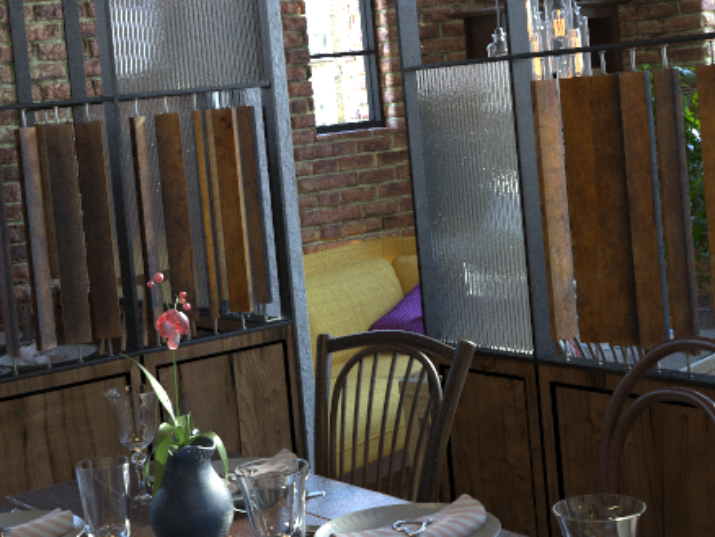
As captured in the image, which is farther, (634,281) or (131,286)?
(131,286)

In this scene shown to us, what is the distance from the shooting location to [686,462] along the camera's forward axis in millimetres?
2608

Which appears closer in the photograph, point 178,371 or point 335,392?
point 335,392

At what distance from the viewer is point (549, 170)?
276cm

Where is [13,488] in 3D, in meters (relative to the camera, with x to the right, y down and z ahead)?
(-0.76, 0.48, 3.16)

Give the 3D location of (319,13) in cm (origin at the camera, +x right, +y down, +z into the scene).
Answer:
(-16, -106, 592)

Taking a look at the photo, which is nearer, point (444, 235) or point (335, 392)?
point (335, 392)

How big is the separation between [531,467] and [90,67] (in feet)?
8.09

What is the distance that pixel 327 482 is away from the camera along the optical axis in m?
2.49

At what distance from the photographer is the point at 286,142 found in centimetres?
387

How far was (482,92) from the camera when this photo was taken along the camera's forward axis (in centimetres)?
291

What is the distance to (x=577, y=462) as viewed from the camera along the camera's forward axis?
2.82 m

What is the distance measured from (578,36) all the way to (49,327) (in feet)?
6.44

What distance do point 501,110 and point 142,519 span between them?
1092 millimetres

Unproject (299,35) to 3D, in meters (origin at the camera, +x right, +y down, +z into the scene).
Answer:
(-0.23, -0.94, 5.71)

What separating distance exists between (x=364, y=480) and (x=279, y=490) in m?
0.97

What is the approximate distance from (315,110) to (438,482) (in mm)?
3443

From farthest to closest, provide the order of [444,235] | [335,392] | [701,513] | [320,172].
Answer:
[320,172] → [444,235] → [335,392] → [701,513]

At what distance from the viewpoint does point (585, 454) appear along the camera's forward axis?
2.80 metres

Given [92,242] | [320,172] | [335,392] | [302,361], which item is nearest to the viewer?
[335,392]

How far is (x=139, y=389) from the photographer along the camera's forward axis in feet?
8.15

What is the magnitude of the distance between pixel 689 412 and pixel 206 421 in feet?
4.23

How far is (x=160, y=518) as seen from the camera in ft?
6.94
